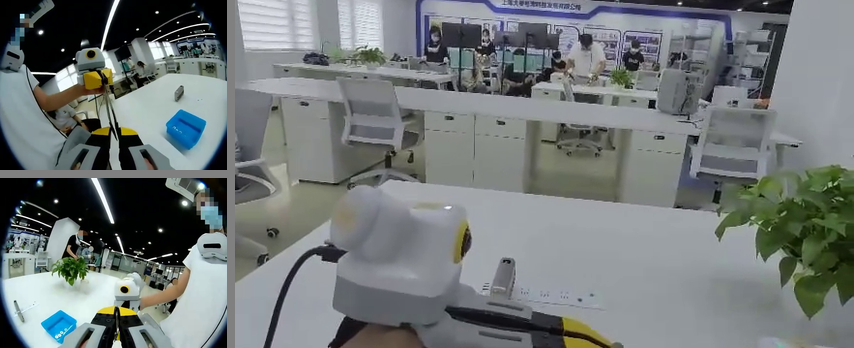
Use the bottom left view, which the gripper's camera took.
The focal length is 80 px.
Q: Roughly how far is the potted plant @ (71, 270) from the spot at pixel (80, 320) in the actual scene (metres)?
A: Estimated: 0.401 metres.
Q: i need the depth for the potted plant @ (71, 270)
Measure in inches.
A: Looks like 21.2 inches.
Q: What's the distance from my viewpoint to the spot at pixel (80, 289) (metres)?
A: The depth is 0.681 metres.
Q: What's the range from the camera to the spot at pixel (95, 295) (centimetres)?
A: Close to 68.7 centimetres.
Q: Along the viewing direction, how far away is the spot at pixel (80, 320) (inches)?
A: Depth: 12.5 inches.
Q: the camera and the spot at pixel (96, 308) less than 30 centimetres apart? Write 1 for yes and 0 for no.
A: 0
